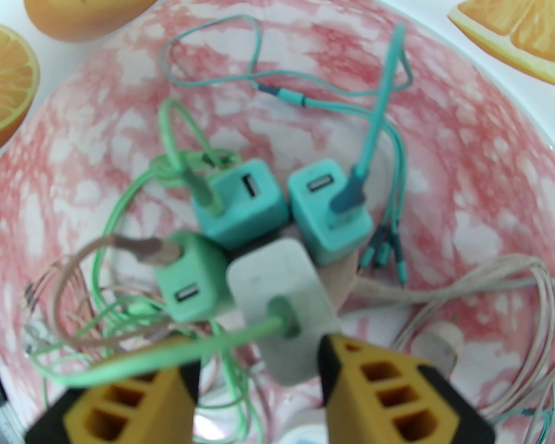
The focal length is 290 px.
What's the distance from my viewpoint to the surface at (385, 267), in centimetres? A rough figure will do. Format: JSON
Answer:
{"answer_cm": 18}
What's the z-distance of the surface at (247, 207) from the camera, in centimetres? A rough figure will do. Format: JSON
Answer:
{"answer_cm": 13}
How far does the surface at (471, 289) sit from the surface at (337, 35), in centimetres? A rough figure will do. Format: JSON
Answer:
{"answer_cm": 26}
